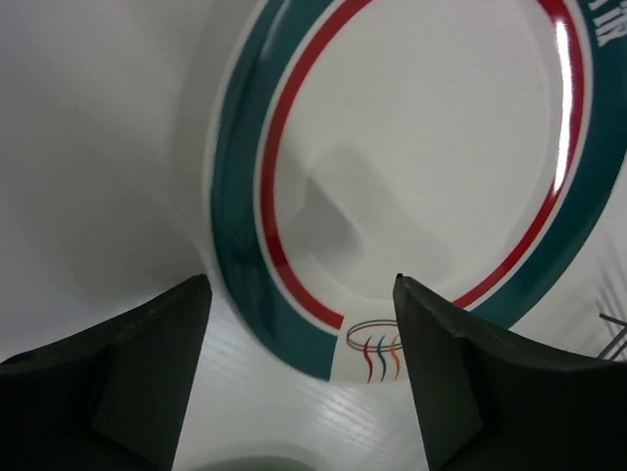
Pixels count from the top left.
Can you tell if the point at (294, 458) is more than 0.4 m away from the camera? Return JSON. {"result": false}
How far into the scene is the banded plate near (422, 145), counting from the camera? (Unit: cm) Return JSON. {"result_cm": 15.9}
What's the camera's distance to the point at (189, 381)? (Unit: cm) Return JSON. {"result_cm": 12.7}
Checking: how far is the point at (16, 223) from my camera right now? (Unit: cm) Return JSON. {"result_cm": 11.6}
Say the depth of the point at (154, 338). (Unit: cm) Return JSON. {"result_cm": 10.0}
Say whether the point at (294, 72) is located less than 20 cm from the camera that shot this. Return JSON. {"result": true}
